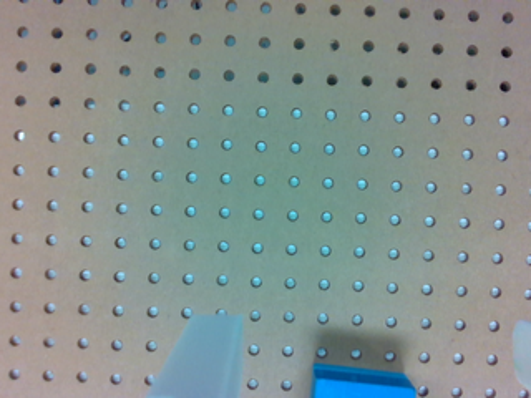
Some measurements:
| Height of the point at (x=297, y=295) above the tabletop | 0.0cm |
